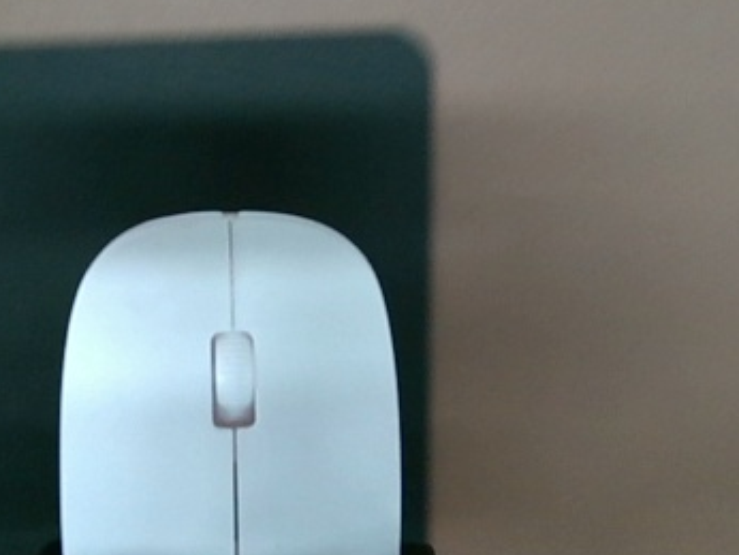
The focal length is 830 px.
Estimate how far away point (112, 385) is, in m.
0.141
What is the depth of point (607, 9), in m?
0.203
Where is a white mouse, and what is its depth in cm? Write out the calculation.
Location: (231, 421)
Opposite edges: (60, 493), (398, 493)
Apparent size = 398 - 60 = 338 px
Actual size ~ 5.7 cm
Distance from the camera = focal length * actual size / apparent size = 830 * 5.7 / 338 = 14.0 cm
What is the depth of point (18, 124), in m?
0.200
